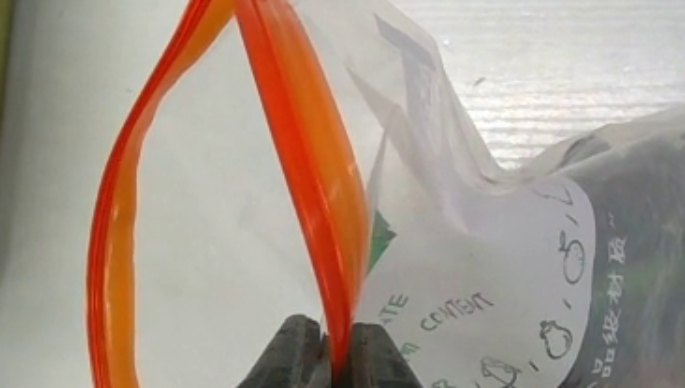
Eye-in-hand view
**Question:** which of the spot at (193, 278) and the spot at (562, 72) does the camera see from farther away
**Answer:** the spot at (193, 278)

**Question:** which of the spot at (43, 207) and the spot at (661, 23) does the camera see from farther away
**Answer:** the spot at (43, 207)

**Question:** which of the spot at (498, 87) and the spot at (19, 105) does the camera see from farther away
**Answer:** the spot at (19, 105)

